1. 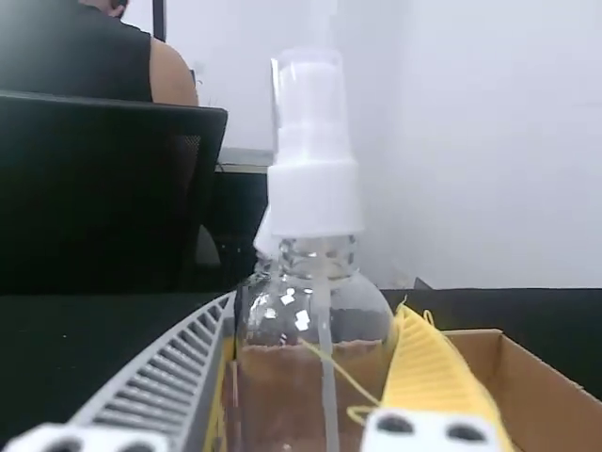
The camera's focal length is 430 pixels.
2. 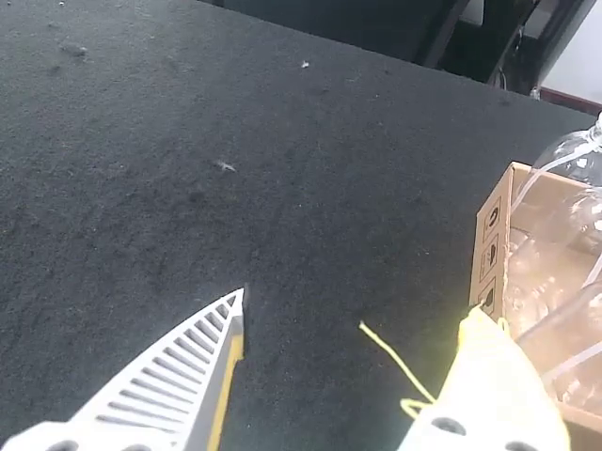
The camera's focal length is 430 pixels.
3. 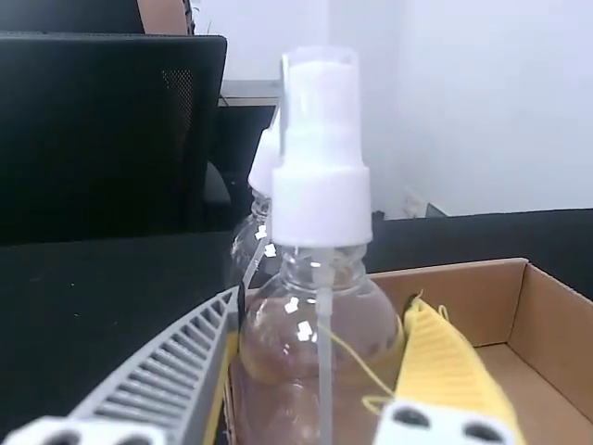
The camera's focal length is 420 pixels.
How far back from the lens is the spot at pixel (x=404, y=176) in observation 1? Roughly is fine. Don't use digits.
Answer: One hundred forty-one centimetres.
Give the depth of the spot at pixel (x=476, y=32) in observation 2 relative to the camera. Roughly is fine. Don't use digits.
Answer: Seventy-two centimetres.
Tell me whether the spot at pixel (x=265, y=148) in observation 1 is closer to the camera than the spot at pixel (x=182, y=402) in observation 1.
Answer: No.
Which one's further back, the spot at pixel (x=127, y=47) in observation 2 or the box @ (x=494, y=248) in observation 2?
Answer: The spot at pixel (x=127, y=47) in observation 2.
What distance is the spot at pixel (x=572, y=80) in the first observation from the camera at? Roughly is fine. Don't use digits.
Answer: Seventy-nine centimetres.
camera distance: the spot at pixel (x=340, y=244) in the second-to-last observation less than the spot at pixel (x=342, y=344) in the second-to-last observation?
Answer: No.
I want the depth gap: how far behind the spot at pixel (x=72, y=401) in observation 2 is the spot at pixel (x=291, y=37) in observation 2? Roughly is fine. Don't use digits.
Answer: Twenty-eight centimetres.
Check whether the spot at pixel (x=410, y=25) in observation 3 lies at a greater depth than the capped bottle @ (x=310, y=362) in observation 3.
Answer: Yes.
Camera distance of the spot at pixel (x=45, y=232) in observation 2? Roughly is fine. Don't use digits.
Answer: Thirty-one centimetres.
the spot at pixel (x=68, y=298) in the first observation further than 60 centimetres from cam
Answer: No.
